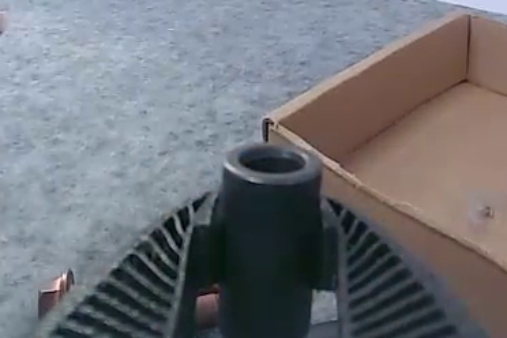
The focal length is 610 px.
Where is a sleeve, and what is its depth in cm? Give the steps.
Pixel: (267, 256)
Edge pixels: (216, 246), (322, 246)
Size in pixels = 322 − 216 = 106 px
True size ≈ 2.0 cm
Distance from the camera = focal length × true size / size in pixels = 610 × 2.0 / 106 = 11.5 cm
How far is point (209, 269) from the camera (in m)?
0.110
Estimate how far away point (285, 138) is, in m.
0.223
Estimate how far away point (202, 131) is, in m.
0.299
